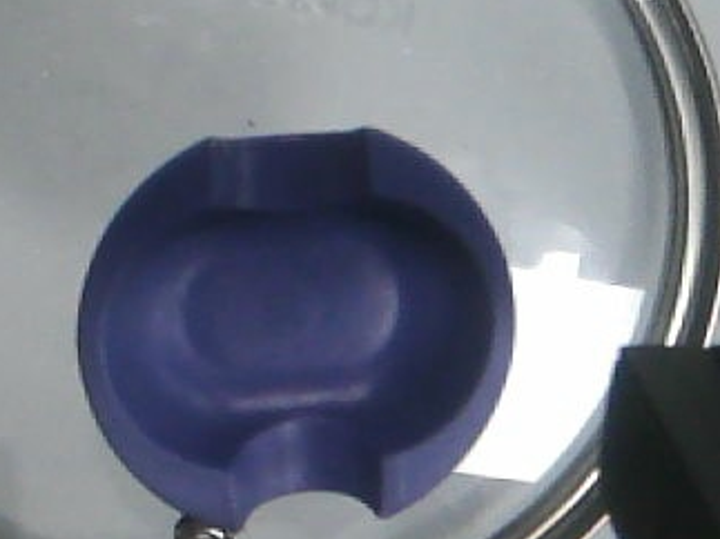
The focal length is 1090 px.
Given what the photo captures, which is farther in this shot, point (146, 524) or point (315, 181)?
point (146, 524)

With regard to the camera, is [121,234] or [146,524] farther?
[146,524]

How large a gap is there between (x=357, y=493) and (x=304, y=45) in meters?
0.081

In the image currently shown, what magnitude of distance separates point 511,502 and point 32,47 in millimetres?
130

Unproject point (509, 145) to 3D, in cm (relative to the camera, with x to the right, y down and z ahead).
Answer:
(2.8, -2.4, 21.0)

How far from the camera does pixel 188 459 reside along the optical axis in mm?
155

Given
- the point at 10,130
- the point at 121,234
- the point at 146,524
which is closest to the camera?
the point at 121,234

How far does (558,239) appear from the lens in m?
0.217

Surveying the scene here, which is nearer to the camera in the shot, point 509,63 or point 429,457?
point 429,457

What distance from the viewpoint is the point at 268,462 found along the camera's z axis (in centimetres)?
16.2

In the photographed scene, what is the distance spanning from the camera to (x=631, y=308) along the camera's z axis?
0.223 meters

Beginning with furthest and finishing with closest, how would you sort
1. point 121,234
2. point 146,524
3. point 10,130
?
point 146,524
point 10,130
point 121,234

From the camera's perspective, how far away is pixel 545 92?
8.21 inches

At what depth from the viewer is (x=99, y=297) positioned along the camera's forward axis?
14.7 centimetres

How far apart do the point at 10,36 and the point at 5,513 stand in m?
0.092

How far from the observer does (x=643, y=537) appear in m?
0.100

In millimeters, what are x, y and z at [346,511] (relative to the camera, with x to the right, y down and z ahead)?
(-3, 48, 225)

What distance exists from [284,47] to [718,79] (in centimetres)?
8.4

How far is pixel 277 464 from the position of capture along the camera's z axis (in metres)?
0.163

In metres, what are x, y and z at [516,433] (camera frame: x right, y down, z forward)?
(0.031, 0.032, 0.227)

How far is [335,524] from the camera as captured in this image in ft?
0.740
